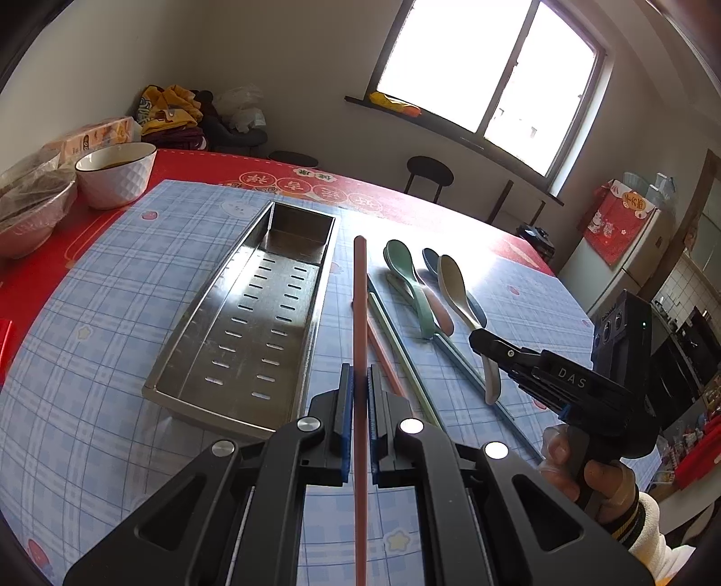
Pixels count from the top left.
Tell me the distance from the camera to the point at 404,455.
approximately 2.8 in
For my depth test, please say which of the point at 193,166 and the point at 194,286 is the farther object.
the point at 193,166
Calculate the distance from the point at 439,107 to the point at 256,182.
approximately 50.0 in
I want to know how far the point at 194,184 is from the camera.
approximately 15.3 in
Range to the point at 439,107?
approximately 46.9 in
